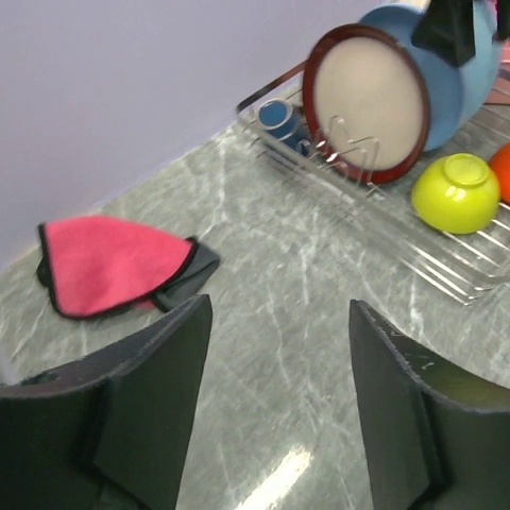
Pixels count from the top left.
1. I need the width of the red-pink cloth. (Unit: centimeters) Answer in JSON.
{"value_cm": 18.0}
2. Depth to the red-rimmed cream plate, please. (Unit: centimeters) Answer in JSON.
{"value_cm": 53.0}
